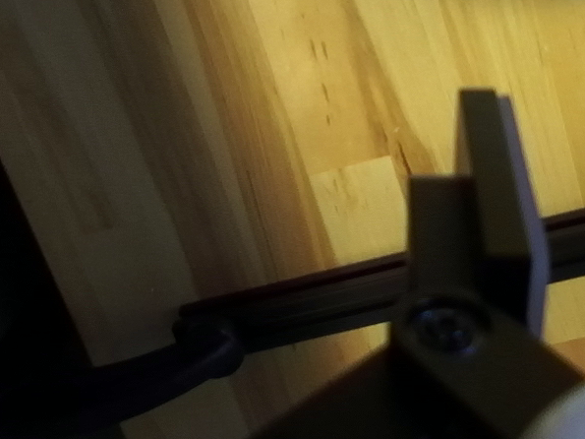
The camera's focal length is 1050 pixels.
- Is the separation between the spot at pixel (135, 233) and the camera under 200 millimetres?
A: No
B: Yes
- A
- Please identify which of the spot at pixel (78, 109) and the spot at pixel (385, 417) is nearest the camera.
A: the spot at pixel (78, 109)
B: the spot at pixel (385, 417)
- B
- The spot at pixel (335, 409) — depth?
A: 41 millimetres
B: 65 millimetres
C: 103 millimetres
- C
